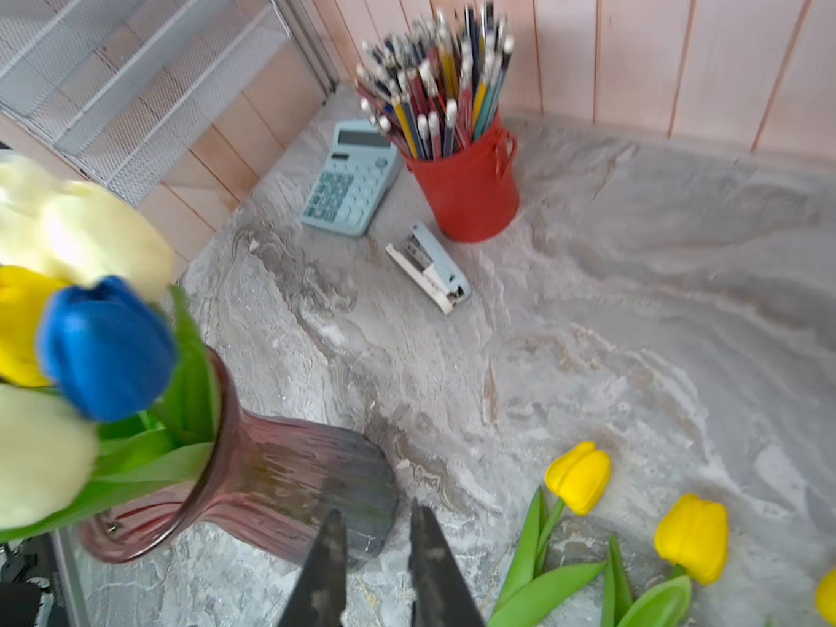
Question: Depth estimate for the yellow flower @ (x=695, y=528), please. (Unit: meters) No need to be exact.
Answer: 0.24 m

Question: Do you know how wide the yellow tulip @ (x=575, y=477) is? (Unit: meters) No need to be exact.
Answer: 0.04 m

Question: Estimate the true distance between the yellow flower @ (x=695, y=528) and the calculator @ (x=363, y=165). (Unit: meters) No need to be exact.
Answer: 0.48 m

